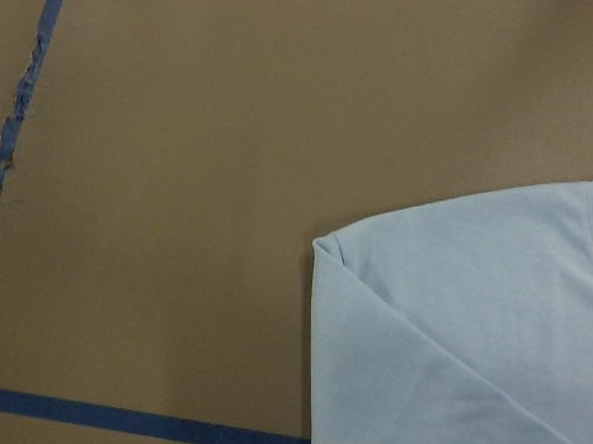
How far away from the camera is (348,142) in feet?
1.095

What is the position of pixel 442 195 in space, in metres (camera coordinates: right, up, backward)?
(0.080, 0.014, -0.327)

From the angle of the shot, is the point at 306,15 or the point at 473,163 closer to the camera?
the point at 473,163

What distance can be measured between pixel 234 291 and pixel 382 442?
10.0cm

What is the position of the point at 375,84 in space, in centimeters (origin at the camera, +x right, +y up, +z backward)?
(4.6, 8.1, -34.7)

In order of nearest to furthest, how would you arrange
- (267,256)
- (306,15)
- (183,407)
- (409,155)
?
1. (183,407)
2. (267,256)
3. (409,155)
4. (306,15)

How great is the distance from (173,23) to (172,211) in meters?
0.121

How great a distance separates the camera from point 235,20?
35.6cm

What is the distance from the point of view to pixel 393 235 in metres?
0.312

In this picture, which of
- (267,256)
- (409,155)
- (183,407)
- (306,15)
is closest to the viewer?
(183,407)

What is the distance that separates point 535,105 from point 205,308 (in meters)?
0.223

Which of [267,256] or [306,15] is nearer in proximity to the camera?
[267,256]

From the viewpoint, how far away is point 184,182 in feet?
1.046

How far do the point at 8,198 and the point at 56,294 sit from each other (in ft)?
0.200

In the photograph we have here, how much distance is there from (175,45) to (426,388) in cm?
23.6

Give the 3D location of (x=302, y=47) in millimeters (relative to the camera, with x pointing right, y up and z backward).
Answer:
(4, 105, -353)

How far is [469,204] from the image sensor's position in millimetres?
323

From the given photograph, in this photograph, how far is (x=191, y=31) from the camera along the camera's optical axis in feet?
1.152

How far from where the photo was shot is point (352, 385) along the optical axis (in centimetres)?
27.8

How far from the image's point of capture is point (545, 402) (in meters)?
0.292

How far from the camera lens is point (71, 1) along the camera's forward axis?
1.154 feet

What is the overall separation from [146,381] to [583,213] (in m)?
0.245
